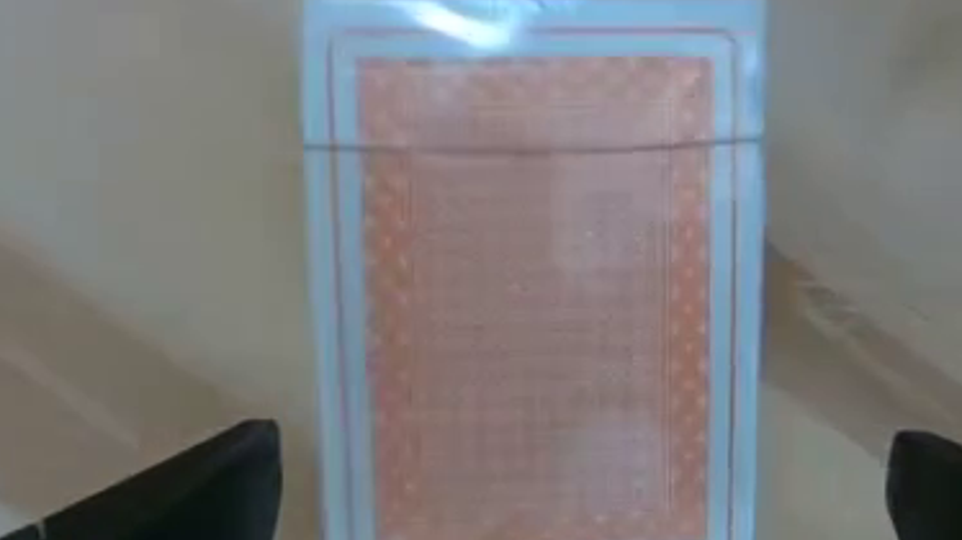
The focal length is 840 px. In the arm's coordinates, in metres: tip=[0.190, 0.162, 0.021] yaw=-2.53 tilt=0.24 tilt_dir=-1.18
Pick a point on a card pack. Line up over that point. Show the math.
Card pack: pixel (536, 294)
Spot straight below the gripper: (576, 426)
Error right in the picture ≈ -0.006 m
Error up in the picture ≈ 0.020 m
Picture right, in the arm's axes = (cos(yaw), sin(yaw)) = (cos(-2.53), sin(-2.53)) = (-0.819, -0.574)
Picture up, in the arm's axes = (-sin(yaw), cos(yaw)) = (0.574, -0.819)
Move = error right × picture right + error up × picture up = -0.006 × (-0.819, -0.574) + 0.020 × (0.574, -0.819) = (0.016, -0.013) m
Target = tip + move = (0.190, 0.162) + (0.016, -0.013) = (0.206, 0.149) m
Distance to move = √(0.016² + (-0.013)²) = 0.021 m
Lined up before the move (within 0.02 m)? 0.021 ≥ 0.02, so no
